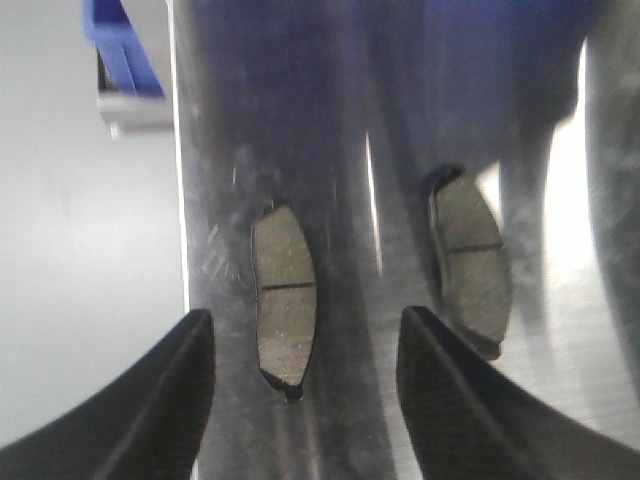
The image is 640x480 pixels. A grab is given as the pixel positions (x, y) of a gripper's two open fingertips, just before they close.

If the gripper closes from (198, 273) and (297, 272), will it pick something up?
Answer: No

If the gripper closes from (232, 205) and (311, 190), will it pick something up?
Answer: No

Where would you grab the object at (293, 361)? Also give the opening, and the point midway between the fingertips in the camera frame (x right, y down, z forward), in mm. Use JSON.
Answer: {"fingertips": [[237, 300], [334, 290]], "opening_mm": 56, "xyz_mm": [-12, 44, 280]}

